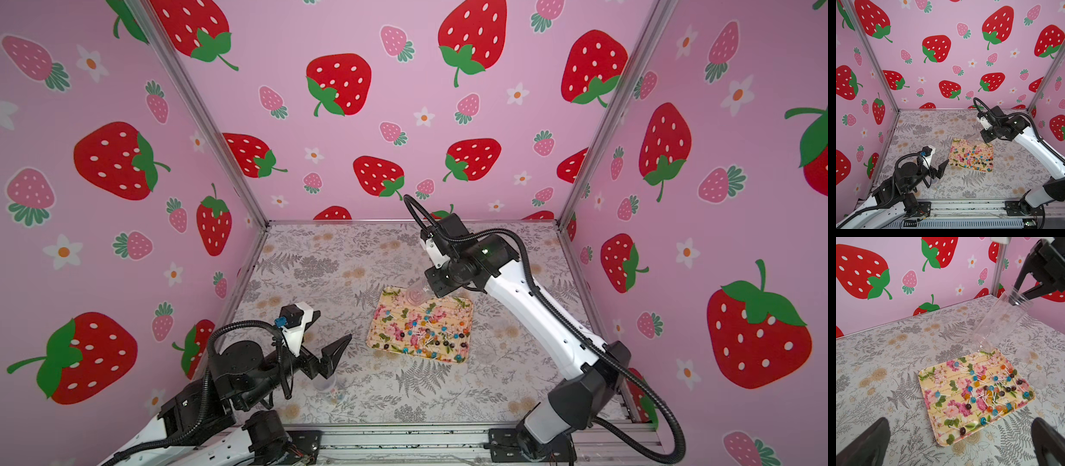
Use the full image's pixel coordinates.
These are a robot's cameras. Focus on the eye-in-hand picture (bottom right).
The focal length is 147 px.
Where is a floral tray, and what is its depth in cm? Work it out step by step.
Location: (939, 378)
Opposite edges: (927, 410), (1024, 378)
Size in pixels = √((1024 − 927)² + (410 − 378)²) = 102 px
Actual size ≈ 29.1 cm
Distance = focal length × actual size / size in pixels = 147 × 29.1 / 102 = 41.9 cm
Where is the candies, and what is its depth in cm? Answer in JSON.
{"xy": [993, 392], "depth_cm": 41.0}
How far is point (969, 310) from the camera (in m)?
0.740
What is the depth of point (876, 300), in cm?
57.8
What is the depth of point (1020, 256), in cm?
75.7
